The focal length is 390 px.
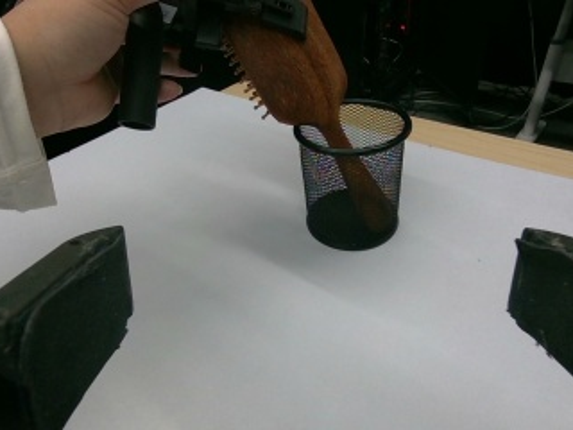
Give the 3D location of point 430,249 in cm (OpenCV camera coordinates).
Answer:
(11.9, 2.9, 32.2)

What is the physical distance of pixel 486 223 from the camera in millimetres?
340

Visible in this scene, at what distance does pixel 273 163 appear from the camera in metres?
0.450

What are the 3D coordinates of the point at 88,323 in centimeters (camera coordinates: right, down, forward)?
(-3.7, 2.0, 7.2)

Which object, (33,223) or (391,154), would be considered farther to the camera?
(33,223)

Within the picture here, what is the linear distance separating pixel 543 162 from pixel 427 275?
0.245 meters

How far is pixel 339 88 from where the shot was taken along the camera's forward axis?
0.302 meters

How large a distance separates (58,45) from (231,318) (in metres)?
0.210

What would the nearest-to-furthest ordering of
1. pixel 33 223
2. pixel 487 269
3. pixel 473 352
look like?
pixel 473 352, pixel 487 269, pixel 33 223

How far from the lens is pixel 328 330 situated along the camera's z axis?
27.4 cm

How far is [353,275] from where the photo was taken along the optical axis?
0.310 m

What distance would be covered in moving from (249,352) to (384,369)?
0.293 feet

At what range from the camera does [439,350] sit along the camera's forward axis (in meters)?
0.254

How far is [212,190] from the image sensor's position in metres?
0.422

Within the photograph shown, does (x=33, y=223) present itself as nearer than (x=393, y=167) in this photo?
No

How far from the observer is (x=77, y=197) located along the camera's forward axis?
437 millimetres

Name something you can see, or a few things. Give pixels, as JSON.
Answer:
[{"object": "mesh cup", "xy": [353, 176]}]

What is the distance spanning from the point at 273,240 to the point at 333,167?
10.0 cm
